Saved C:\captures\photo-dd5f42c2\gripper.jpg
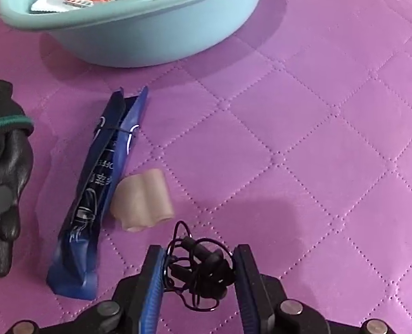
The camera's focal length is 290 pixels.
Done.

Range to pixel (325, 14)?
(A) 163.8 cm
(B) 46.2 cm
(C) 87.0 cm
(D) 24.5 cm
D
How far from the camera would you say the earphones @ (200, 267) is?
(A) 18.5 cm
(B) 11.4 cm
B
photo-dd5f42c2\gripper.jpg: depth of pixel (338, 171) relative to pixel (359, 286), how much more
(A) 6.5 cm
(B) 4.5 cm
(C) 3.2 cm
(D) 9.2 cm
C
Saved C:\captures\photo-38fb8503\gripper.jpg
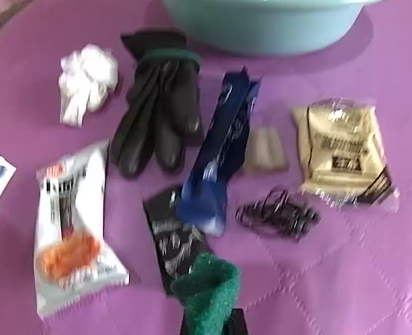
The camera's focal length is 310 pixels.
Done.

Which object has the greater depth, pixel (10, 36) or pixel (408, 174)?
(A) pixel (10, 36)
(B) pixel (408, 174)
A
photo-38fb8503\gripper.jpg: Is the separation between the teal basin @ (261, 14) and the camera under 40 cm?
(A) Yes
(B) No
A
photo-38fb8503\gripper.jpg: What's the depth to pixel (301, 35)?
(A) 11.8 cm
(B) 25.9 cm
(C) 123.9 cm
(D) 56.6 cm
B
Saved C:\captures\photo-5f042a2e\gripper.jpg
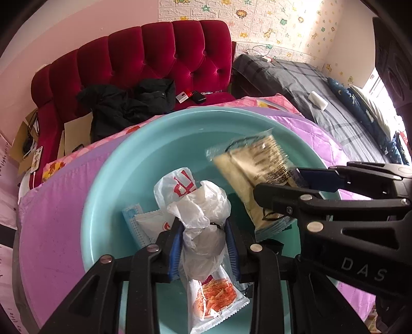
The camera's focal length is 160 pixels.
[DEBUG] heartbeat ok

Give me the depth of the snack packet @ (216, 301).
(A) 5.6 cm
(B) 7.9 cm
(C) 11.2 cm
C
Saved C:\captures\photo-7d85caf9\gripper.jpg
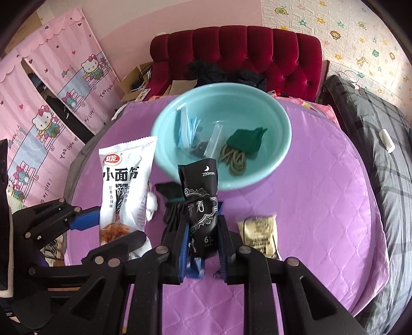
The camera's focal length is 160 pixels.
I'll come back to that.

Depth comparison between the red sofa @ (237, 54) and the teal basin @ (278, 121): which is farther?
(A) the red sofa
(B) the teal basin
A
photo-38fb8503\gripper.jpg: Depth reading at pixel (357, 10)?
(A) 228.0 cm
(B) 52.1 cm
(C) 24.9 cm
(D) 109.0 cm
C
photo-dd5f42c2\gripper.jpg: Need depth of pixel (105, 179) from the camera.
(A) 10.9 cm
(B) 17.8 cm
B
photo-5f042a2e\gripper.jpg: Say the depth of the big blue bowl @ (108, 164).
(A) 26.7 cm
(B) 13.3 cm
B
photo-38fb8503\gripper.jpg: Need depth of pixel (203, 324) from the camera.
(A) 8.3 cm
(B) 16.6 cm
A
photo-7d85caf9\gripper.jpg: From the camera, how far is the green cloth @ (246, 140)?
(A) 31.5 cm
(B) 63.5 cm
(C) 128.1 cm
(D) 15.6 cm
A
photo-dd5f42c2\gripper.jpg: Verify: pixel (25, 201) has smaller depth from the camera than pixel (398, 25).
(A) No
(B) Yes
B
